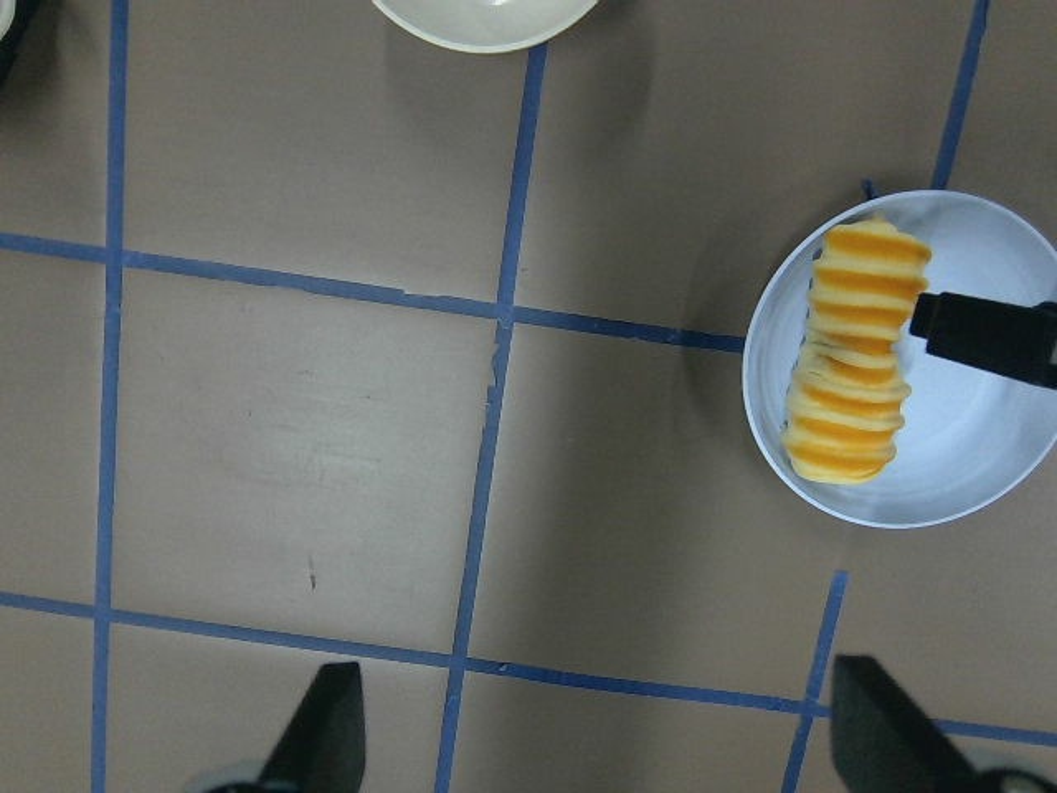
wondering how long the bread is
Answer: 14.8 cm.
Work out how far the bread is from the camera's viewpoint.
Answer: 42.1 cm.
